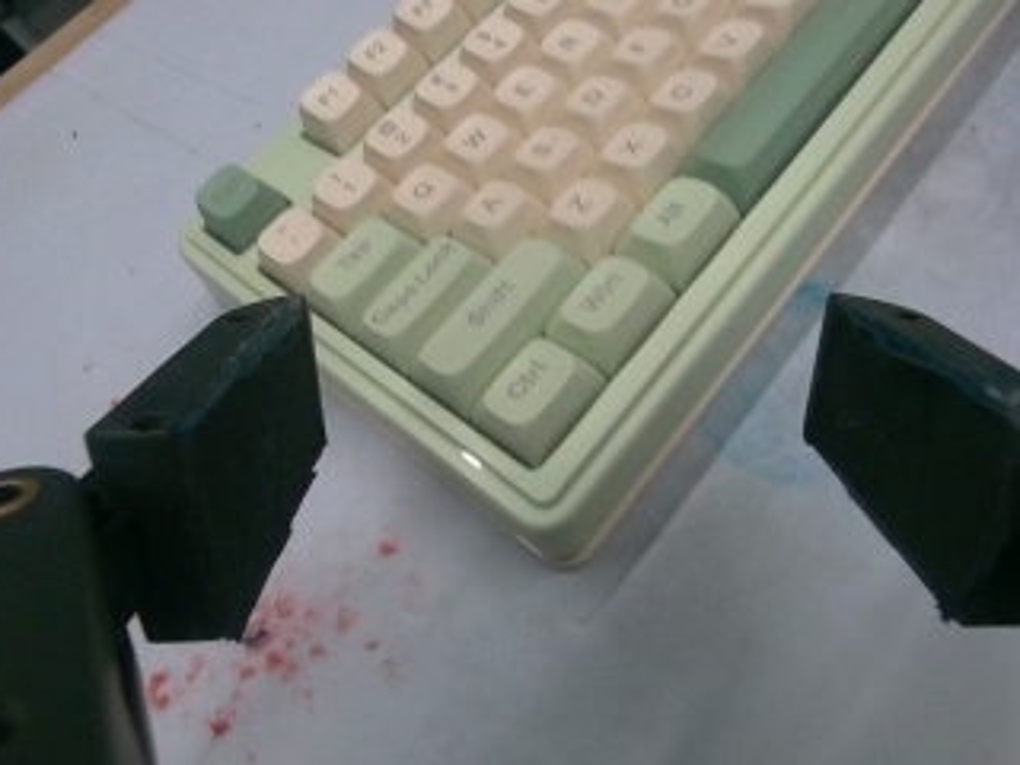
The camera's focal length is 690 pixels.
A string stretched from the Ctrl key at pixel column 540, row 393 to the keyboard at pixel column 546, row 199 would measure 2 inches.
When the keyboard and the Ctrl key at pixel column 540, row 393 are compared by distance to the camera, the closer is the Ctrl key.
